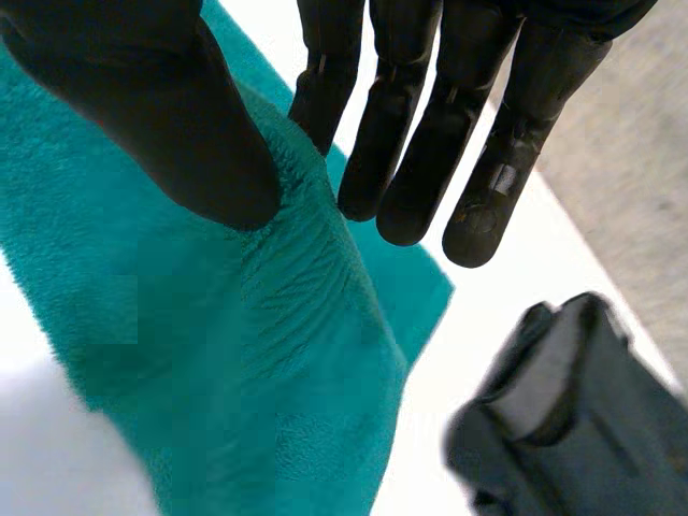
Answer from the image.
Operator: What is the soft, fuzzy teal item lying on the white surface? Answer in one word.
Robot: Cloth
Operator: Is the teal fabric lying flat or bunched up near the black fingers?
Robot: Bunched up, with a raised fold
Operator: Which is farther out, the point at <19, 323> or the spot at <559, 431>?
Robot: spot at <559, 431>
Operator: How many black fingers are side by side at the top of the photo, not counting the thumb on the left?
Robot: There are four black fingers side by side.
